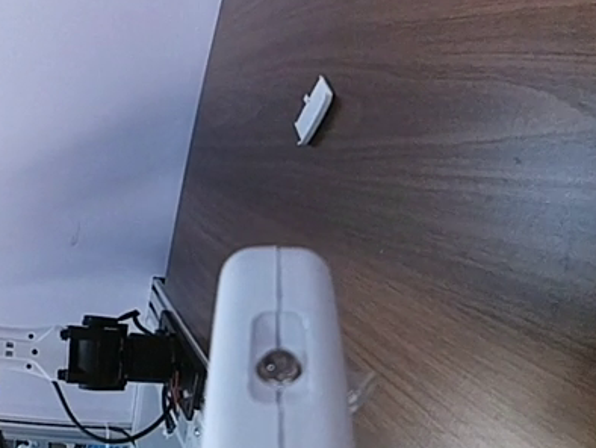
[INFO] closer to camera (pixel [513, 117] vs pixel [124, 242]): pixel [513, 117]
[INFO] pixel [542, 171]/pixel [215, 14] farther from lens: pixel [215, 14]
[INFO] measured depth of pixel [583, 301]: 0.181 metres
[INFO] pixel [123, 189] depth value: 0.752 metres
[INFO] pixel [123, 252] camera distance: 0.772 metres
[INFO] real distance pixel [542, 171] to pixel [123, 189]: 0.661 metres
[INFO] distance between pixel [124, 242] and pixel [513, 117]: 0.664 metres
